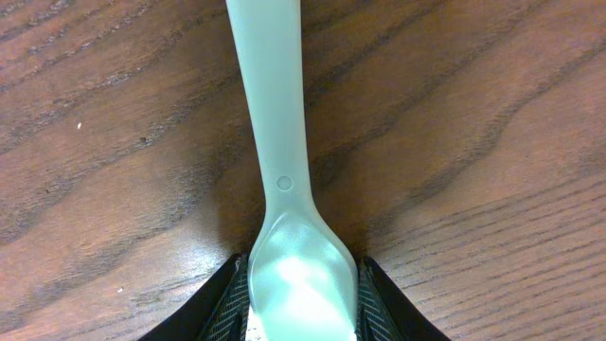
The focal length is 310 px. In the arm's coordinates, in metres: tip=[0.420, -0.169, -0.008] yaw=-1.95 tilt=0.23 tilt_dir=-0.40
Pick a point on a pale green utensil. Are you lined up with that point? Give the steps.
Pale green utensil: pixel (301, 265)
Spot straight below the gripper: (299, 282)
Error right in the picture ≈ -0.001 m
Error up in the picture ≈ 0.009 m
Picture right, in the arm's axes = (cos(yaw), sin(yaw)) = (cos(-1.95), sin(-1.95)) = (-0.370, -0.929)
Picture up, in the arm's axes = (-sin(yaw), cos(yaw)) = (0.929, -0.370)
Move = error right × picture right + error up × picture up = -0.001 × (-0.370, -0.929) + 0.009 × (0.929, -0.370) = (0.009, -0.002) m
Goal = tip + move = (0.420, -0.169) + (0.009, -0.002) = (0.429, -0.171) m
Length of the move = √(0.009² + (-0.002)²) = 0.009 m
Lined up (within 0.02 m)? 0.009 < 0.02, so yes
